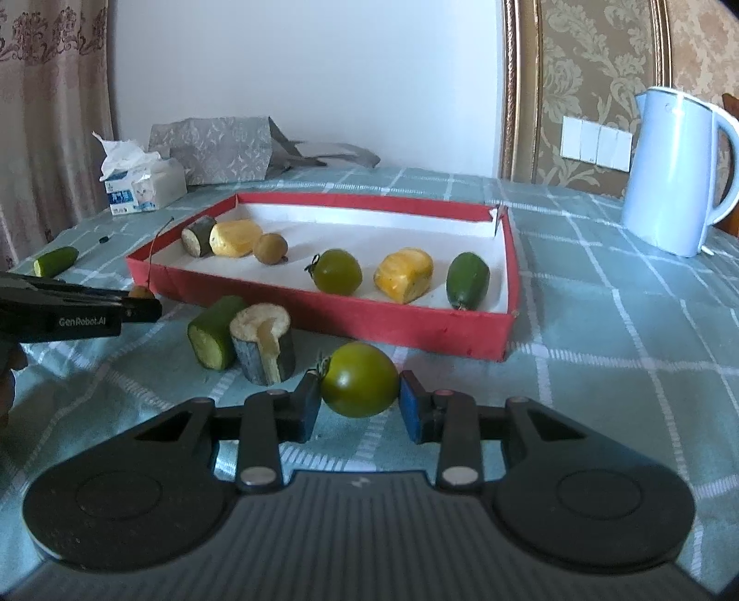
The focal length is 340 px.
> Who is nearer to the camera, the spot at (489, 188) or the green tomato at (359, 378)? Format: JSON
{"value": "green tomato at (359, 378)"}
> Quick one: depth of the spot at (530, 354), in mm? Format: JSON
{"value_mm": 198}
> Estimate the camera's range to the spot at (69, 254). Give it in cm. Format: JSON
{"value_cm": 33.5}
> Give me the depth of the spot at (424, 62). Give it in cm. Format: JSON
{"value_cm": 65.4}
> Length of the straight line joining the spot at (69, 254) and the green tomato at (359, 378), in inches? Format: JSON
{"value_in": 17.5}
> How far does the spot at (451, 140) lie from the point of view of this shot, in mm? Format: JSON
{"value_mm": 734}
